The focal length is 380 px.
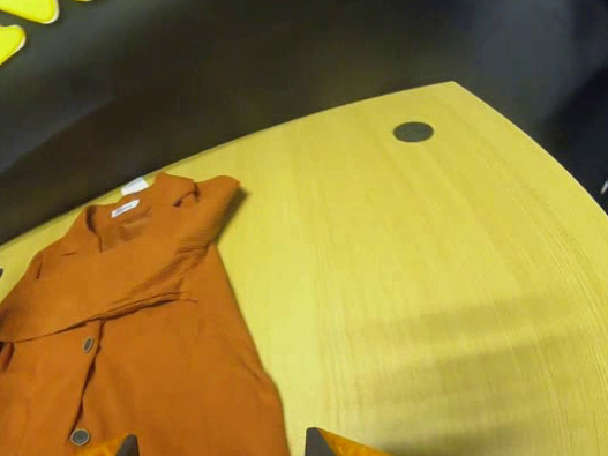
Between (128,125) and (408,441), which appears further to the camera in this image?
(128,125)

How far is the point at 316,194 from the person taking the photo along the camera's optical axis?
446 mm

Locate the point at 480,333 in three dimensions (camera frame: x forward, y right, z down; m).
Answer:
(0.251, 0.140, 0.083)

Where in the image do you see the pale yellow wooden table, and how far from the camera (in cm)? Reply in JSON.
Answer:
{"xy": [459, 260], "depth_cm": 30.9}

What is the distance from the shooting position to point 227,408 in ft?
0.837

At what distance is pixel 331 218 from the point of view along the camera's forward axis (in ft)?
1.324

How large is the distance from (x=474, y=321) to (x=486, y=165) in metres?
0.221

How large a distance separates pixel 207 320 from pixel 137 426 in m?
0.133

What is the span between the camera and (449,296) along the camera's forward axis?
28.5cm

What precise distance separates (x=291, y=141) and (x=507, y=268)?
0.387 meters

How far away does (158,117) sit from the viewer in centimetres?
54.5

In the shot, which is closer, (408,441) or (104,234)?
(408,441)

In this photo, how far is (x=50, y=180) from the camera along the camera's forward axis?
0.590 meters

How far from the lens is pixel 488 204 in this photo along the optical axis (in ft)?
1.134

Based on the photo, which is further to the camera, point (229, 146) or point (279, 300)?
point (229, 146)

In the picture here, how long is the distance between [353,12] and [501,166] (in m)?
0.309

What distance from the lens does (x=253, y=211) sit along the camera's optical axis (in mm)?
459

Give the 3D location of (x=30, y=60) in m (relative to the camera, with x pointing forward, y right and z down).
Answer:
(0.378, -0.366, -0.302)
